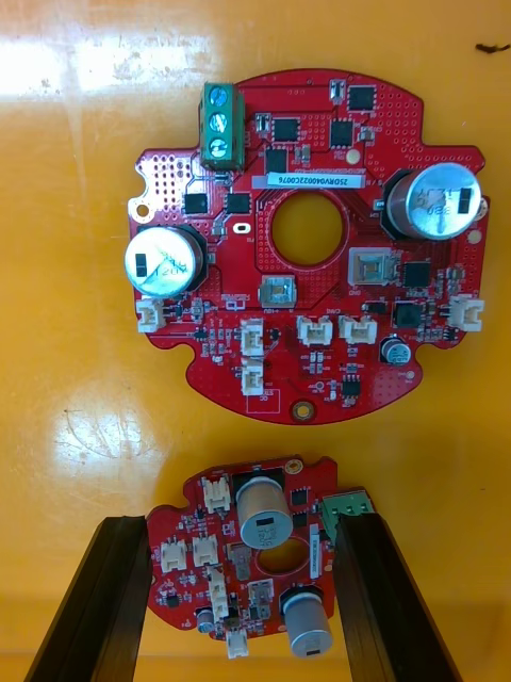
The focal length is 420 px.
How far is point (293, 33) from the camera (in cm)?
9.6
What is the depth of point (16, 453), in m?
0.15
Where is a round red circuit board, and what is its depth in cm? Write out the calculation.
Pixel: (284, 379)
Endpoints: (308, 69), (308, 423)
Size in pixels = 423 - 69 = 354 px
Actual size ~ 9.1 cm
Depth = focal length * actual size / size in pixels = 420 * 9.1 / 354 = 10.8 cm
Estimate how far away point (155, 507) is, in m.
0.14
